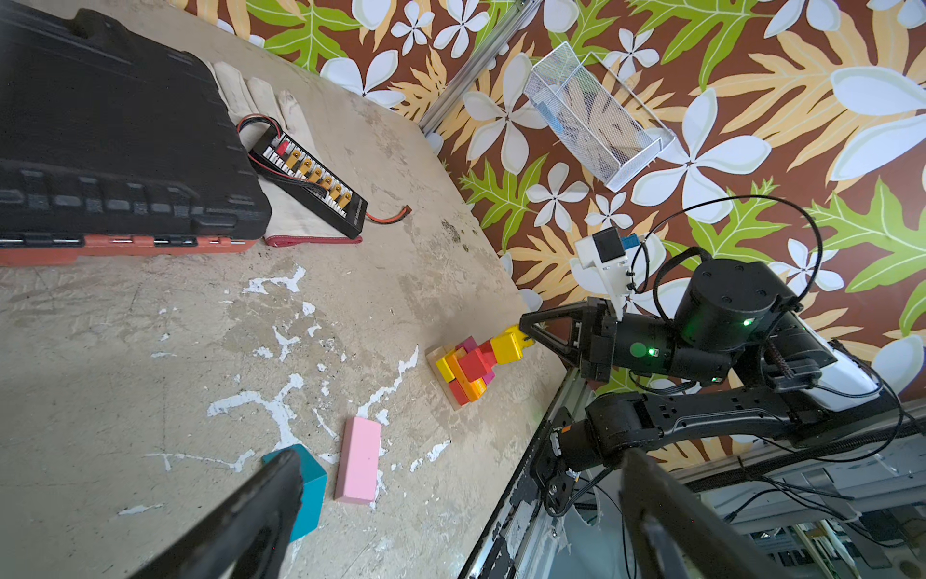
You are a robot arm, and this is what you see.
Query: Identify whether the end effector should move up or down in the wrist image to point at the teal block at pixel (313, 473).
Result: Down.
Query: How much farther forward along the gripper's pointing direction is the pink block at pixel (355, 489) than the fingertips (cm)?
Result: Approximately 10.3 cm.
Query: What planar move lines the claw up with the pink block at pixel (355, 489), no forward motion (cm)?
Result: Left by 8.3 cm and down by 16.6 cm.
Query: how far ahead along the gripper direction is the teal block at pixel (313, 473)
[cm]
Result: Approximately 9.2 cm.
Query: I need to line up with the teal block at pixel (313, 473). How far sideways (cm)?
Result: Left by 10.5 cm.
